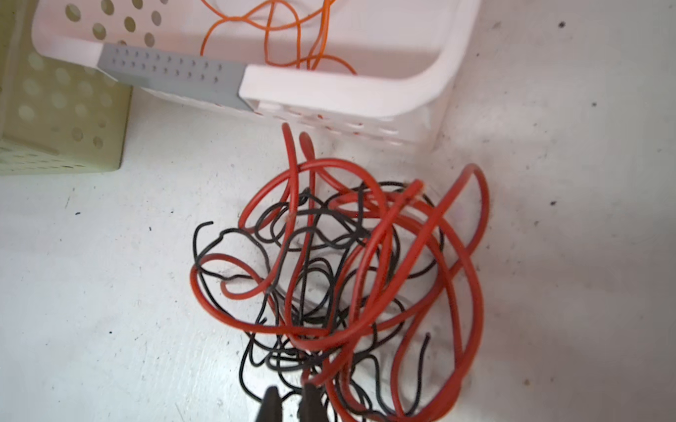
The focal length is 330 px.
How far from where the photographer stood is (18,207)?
0.848 feet

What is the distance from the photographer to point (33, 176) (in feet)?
0.85

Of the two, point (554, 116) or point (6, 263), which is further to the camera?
point (6, 263)

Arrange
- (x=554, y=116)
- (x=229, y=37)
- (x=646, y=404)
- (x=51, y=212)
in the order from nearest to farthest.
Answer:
(x=646, y=404) < (x=554, y=116) < (x=229, y=37) < (x=51, y=212)

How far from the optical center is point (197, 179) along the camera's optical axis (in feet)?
0.68

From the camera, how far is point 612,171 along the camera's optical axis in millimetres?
153

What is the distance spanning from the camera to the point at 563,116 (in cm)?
16.0

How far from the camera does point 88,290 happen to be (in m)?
0.22

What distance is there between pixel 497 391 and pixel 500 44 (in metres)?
0.15

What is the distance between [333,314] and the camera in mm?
163

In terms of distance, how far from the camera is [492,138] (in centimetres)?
16.6

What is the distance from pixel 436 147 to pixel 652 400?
4.62 inches

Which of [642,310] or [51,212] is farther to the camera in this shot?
[51,212]

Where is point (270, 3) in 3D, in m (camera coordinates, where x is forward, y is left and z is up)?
(0.209, 0.045, 0.125)

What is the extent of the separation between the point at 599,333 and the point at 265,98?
151 millimetres

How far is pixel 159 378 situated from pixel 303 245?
0.12 metres

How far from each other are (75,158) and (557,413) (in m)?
0.28

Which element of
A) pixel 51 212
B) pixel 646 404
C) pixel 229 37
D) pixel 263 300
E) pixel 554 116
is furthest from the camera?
pixel 51 212

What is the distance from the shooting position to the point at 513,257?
15.6cm

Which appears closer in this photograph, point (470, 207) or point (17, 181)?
point (470, 207)

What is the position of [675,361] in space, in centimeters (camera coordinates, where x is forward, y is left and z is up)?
(13.9, -11.7, -5.0)

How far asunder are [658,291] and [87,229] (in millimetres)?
322

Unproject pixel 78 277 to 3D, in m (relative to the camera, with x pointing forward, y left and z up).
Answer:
(0.225, 0.198, -0.048)
